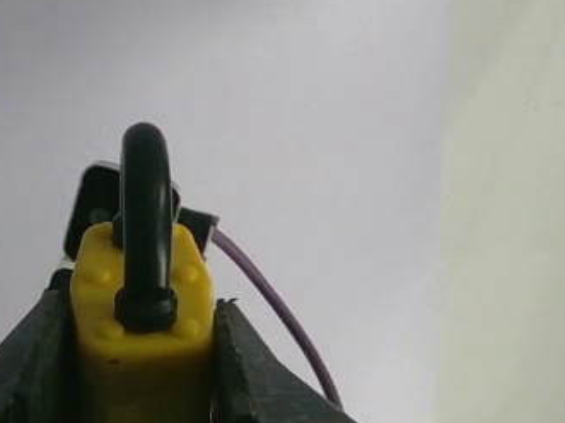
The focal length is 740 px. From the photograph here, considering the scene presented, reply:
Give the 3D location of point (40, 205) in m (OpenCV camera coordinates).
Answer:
(-0.213, -0.005, 0.627)

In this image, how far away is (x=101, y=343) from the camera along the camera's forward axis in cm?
12.2

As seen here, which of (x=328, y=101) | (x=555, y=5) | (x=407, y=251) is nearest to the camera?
(x=328, y=101)

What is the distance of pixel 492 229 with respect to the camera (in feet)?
3.272

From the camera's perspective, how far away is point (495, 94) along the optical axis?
3.161ft

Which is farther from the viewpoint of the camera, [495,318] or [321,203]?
[495,318]

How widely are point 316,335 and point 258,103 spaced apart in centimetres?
24.7

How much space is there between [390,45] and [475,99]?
20.7 centimetres

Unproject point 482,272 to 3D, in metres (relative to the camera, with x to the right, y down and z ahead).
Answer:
(0.255, 0.079, 1.001)

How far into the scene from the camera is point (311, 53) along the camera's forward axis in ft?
2.442

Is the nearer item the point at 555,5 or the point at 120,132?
the point at 120,132

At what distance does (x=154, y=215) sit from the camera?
12.7 cm

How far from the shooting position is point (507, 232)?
39.70 inches

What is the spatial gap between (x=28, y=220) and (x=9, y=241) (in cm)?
2.4

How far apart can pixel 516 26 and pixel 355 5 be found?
29.2 centimetres

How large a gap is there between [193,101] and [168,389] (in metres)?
0.581

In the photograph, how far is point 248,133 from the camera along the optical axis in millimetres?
718

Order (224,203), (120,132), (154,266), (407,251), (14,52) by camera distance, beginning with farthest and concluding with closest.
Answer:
(407,251) > (224,203) > (120,132) > (14,52) > (154,266)

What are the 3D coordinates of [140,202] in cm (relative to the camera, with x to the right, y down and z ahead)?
(-2.5, -0.2, 12.7)

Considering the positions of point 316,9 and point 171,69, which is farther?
point 316,9

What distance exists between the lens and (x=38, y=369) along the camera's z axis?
9.9 cm

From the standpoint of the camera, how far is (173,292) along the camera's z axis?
0.417 feet

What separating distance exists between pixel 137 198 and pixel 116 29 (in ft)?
1.826
